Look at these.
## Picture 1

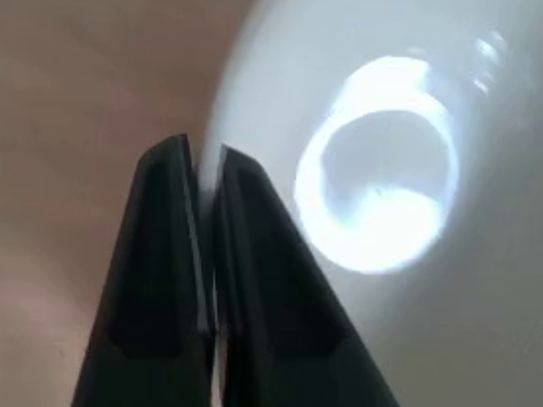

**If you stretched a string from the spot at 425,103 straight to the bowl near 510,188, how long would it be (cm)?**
3.4 cm

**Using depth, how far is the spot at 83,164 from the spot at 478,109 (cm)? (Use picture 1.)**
10.5 cm

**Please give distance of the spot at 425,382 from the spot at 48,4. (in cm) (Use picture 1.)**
14.3 cm

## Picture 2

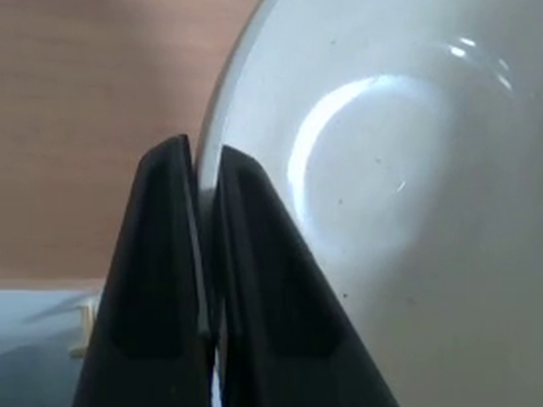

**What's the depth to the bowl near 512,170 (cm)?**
18.1 cm

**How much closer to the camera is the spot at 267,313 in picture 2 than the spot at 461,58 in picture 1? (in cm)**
8.7 cm

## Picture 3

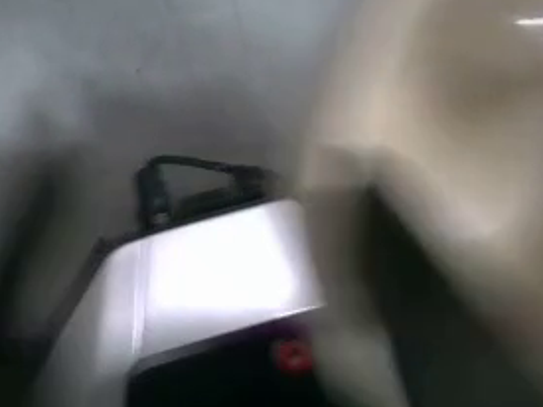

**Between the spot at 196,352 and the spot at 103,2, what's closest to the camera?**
The spot at 196,352

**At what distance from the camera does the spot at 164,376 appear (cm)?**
47.7 cm

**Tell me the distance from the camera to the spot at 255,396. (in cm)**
50.3 cm

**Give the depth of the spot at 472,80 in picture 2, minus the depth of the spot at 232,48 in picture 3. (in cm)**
-56.1 cm

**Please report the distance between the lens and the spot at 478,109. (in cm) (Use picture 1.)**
18.0 cm

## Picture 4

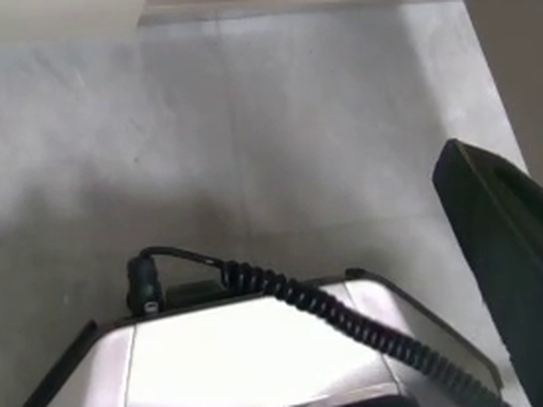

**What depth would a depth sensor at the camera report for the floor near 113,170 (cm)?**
72.8 cm

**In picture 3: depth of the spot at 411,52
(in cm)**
18.1 cm

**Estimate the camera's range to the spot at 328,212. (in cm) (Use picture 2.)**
17.0 cm

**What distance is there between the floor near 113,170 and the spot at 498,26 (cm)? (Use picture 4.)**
44.4 cm

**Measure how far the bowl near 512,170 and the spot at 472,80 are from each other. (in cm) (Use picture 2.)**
2.7 cm

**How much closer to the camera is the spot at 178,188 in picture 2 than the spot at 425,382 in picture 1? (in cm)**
7.8 cm

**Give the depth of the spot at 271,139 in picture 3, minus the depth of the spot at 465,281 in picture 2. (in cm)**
57.1 cm

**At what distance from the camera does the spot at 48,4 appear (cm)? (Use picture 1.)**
16.9 cm

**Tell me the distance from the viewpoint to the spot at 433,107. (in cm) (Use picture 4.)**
87.8 cm

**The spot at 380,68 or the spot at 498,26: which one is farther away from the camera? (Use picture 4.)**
The spot at 380,68

